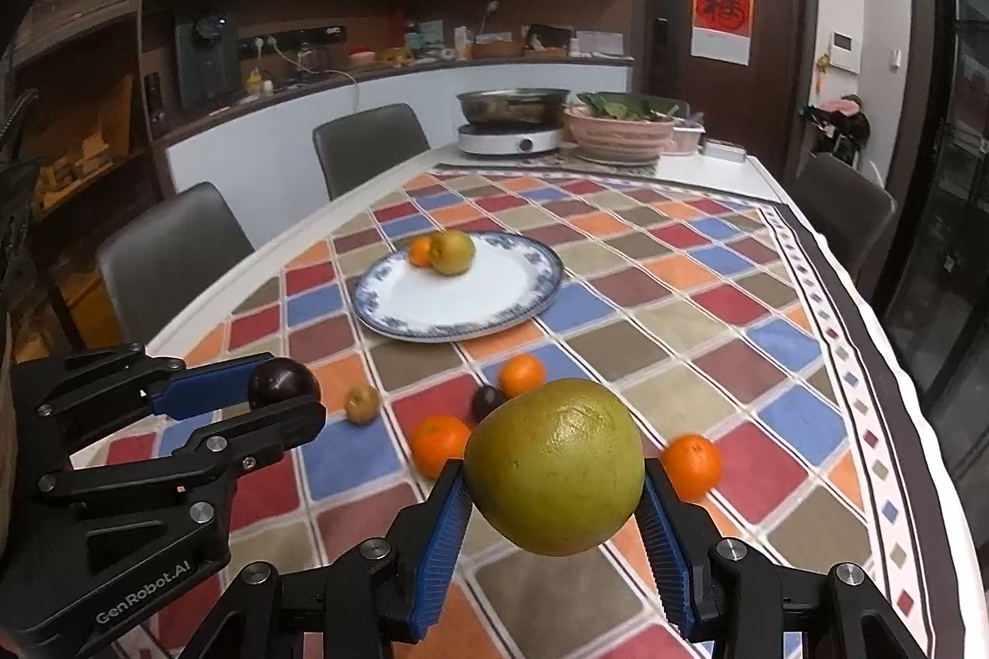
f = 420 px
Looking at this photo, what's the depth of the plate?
399 mm.
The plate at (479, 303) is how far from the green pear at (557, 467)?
320 mm.
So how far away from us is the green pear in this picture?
97 mm.
